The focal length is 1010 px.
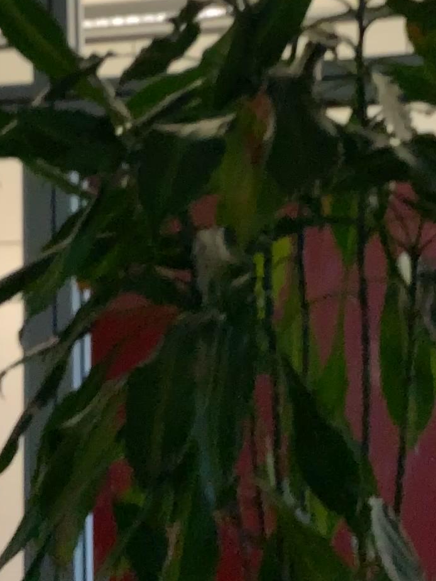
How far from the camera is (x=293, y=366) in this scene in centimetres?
111

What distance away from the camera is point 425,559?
2094 millimetres

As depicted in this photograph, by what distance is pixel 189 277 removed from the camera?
101cm

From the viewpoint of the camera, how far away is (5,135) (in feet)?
3.39

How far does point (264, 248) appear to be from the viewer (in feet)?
3.31

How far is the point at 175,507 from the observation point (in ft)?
2.63

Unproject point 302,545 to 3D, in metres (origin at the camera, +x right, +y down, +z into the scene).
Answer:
(0.08, 0.23, 0.94)

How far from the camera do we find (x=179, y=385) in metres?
0.86

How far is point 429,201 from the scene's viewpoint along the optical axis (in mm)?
952

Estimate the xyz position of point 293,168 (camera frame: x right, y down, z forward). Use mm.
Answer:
(66, -107, 886)

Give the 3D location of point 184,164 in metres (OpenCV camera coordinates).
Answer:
(-0.03, -0.10, 0.79)

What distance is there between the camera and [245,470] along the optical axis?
1.07m
